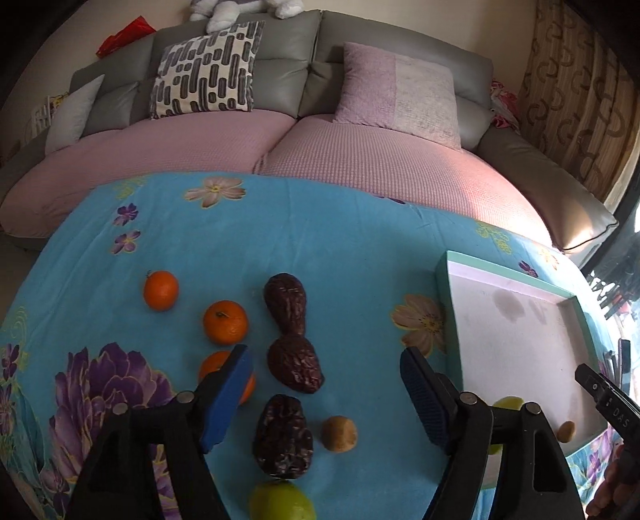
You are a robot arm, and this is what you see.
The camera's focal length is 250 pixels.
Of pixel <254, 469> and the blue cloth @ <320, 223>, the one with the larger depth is the blue cloth @ <320, 223>.
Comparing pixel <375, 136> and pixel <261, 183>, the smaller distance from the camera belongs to pixel <261, 183>.
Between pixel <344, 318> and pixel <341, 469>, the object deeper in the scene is pixel <344, 318>.
